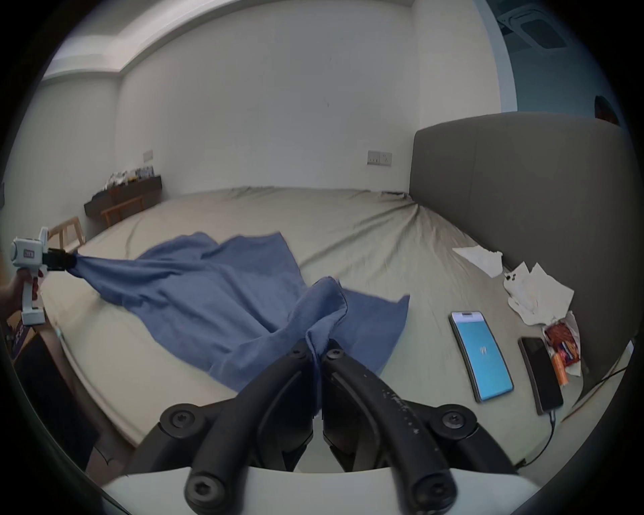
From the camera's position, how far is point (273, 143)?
1.205 meters

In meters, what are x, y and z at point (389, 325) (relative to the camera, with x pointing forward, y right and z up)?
(0.256, 0.099, -0.098)

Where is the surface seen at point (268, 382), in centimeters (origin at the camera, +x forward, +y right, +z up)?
(6.4, -2.1, -5.0)

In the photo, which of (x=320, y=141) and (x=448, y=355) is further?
(x=320, y=141)

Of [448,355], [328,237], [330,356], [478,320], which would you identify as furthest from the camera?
[328,237]

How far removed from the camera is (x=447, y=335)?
243 mm

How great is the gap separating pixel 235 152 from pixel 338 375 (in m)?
1.610

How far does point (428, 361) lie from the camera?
209 millimetres

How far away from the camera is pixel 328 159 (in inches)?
49.26

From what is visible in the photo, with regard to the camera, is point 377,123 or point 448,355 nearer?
point 448,355

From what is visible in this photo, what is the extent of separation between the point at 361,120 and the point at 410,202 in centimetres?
68.1

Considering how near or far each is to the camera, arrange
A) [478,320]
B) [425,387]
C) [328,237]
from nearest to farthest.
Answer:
[425,387]
[478,320]
[328,237]

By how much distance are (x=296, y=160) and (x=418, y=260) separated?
1.176m

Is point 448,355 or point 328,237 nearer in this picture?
point 448,355

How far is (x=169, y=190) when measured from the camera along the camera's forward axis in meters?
1.394

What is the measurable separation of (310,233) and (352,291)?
11.30 inches

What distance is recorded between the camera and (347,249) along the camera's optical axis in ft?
1.591

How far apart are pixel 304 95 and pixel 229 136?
2.120ft

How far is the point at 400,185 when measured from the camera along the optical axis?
128.9 cm

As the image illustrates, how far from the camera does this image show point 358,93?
0.990 metres

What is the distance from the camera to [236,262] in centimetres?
40.1

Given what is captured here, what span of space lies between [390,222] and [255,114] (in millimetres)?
1260

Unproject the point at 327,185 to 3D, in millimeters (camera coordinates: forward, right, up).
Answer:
(1344, 40, 537)
